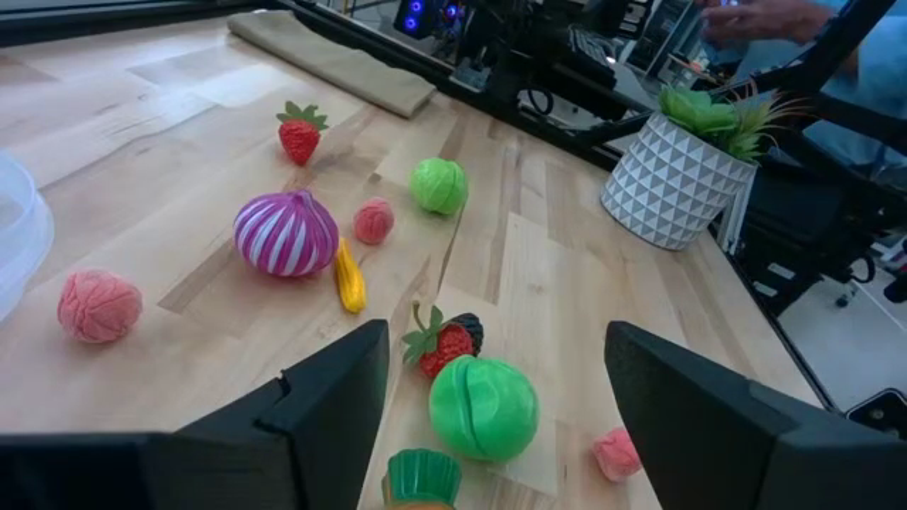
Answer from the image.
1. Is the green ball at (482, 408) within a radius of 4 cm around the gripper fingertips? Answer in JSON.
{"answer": false}
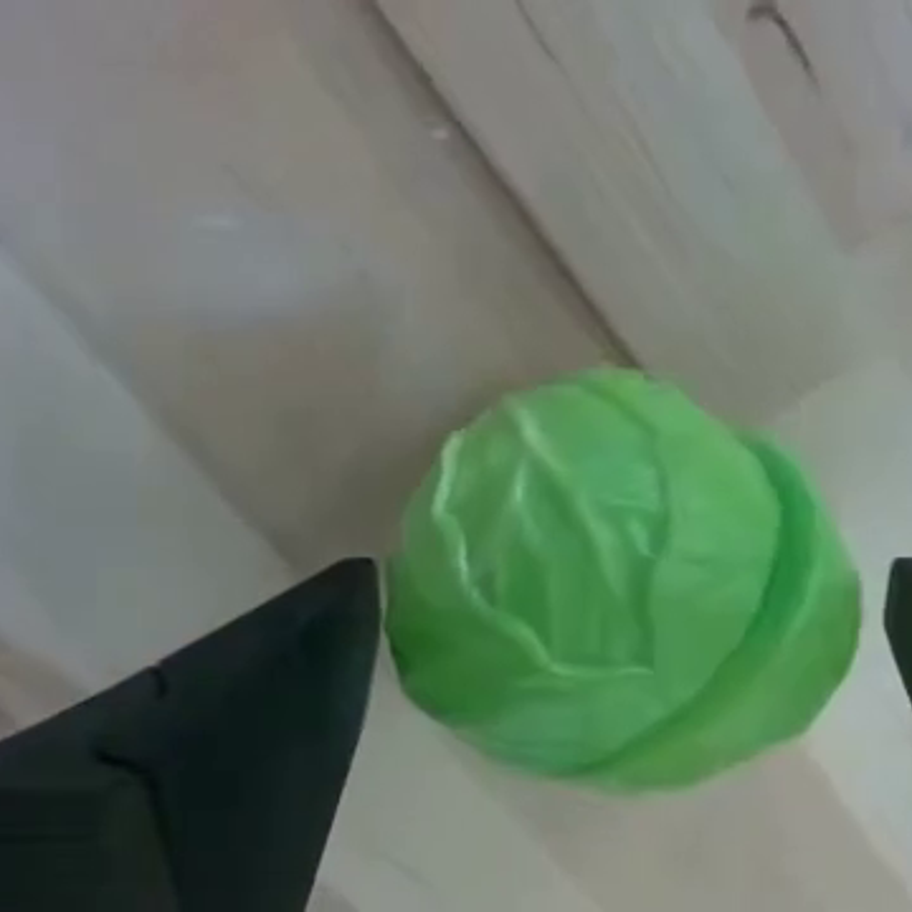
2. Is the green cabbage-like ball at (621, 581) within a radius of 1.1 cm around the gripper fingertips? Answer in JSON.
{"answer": false}
